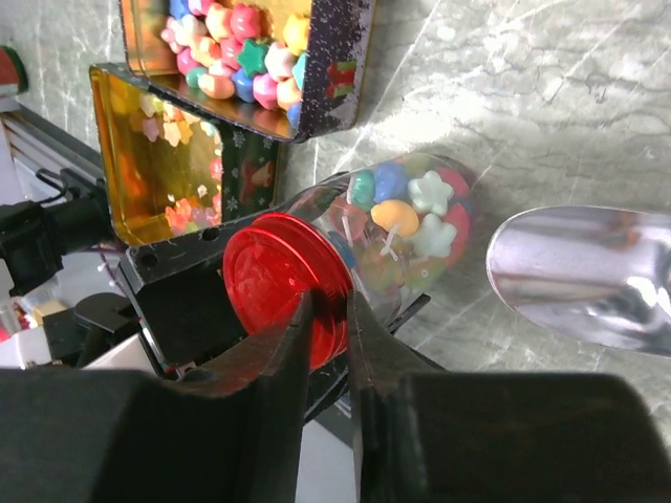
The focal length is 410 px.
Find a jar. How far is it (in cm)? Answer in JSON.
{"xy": [383, 227], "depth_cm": 17.8}
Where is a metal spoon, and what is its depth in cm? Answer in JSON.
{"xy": [581, 269], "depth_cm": 15.9}
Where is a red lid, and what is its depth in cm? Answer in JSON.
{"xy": [276, 259], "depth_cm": 15.9}
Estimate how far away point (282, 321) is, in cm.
11.3
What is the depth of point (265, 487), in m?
0.078
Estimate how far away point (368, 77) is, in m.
0.248
